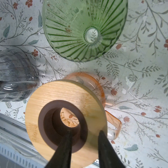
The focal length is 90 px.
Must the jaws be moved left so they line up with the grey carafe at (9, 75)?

yes

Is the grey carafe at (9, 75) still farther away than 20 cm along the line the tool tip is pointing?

no

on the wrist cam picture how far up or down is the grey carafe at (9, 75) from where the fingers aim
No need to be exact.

2 cm up

